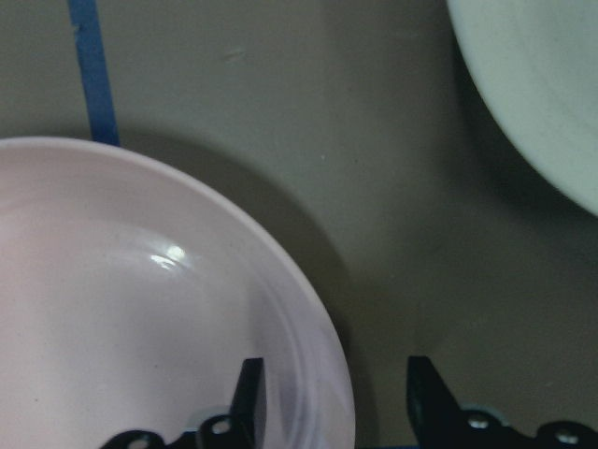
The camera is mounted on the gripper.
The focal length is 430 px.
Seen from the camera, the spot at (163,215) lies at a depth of 15.7 cm.
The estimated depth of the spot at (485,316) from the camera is 16.9 cm.
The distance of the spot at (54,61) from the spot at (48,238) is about 6.6 cm.
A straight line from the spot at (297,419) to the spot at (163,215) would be 9.5 cm long.
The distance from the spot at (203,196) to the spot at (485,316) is 11.7 cm.
